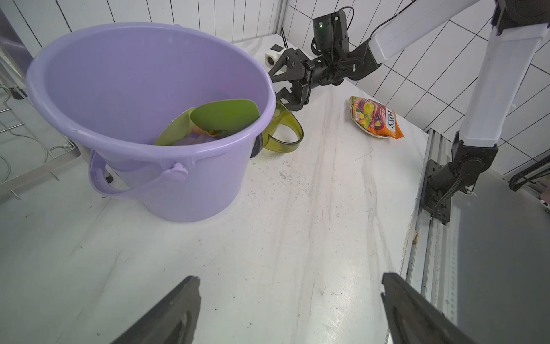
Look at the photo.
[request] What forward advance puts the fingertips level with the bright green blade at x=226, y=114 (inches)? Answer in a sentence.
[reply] The approach depth from the fingertips to the bright green blade at x=226, y=114 is about 6.9 inches.
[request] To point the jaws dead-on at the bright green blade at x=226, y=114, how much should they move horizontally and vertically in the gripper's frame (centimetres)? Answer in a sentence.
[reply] The sideways and vertical offset from the gripper's axis to the bright green blade at x=226, y=114 is 6.8 centimetres left and 4.2 centimetres up.
